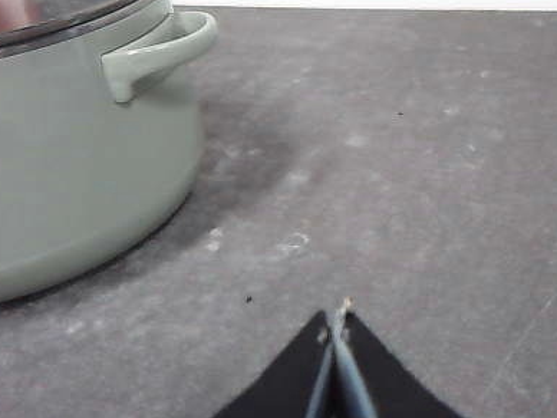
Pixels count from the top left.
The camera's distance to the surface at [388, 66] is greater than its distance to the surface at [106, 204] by 26.2 centimetres.
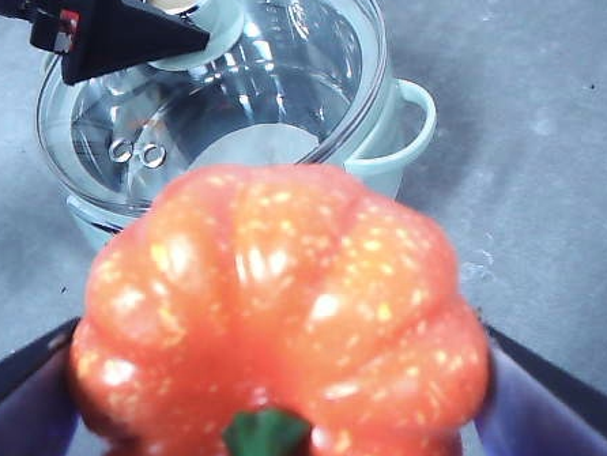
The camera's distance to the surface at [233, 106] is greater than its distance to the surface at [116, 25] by 18.0 centimetres.
